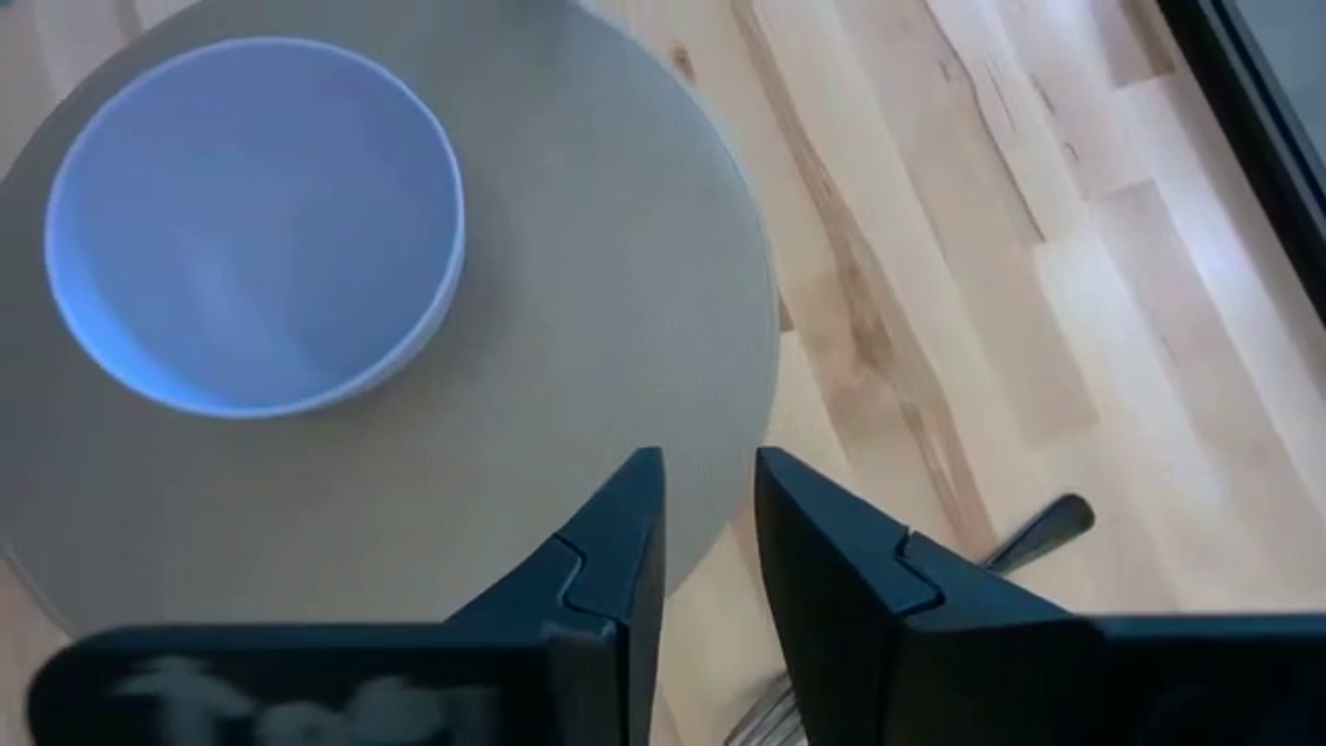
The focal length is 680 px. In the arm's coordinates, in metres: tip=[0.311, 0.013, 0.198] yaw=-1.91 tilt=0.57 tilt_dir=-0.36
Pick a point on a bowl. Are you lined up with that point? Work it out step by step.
Bowl: at (255, 208)
Going straight down, the gripper lands at: (675, 502)
Gap right in the picture ~ -0.191 m
Gap up in the picture ~ 0.130 m
Picture right, in the arm's axes = (cos(yaw), sin(yaw)) = (cos(-1.91), sin(-1.91)) = (-0.333, -0.943)
Picture up, in the arm's axes = (-sin(yaw), cos(yaw)) = (0.943, -0.333)
Move = gap right * picture right + gap up * picture up = -0.191 * (-0.333, -0.943) + 0.130 * (0.943, -0.333) = (0.186, 0.137) m
New position = tip + move = (0.311, 0.013) + (0.186, 0.137) = (0.497, 0.150) m
Distance to move = sqrt(0.186**2 + 0.137**2) = 0.231 m
Lined up (within 0.02 m)? 0.231 >= 0.02, so no
